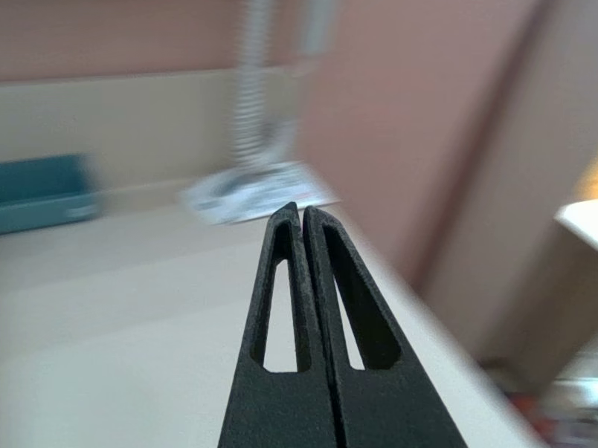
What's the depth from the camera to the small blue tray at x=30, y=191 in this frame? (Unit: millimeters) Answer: Around 497 millimeters.
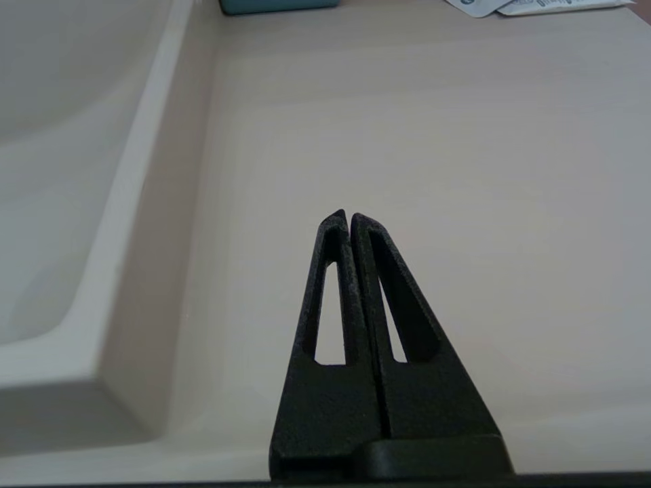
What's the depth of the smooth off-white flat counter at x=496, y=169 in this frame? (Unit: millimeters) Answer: Around 278 millimeters.
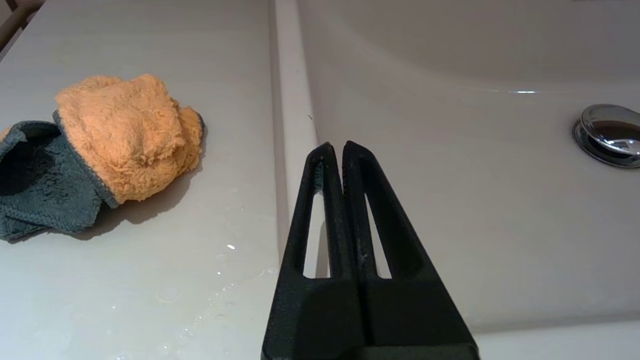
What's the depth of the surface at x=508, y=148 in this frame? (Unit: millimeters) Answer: Around 353 millimeters.
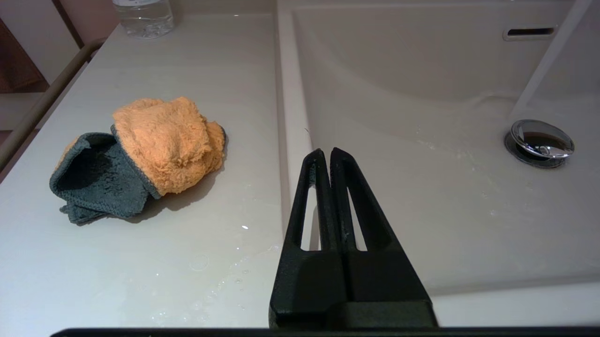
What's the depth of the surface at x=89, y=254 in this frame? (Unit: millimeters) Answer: Around 199 millimeters.
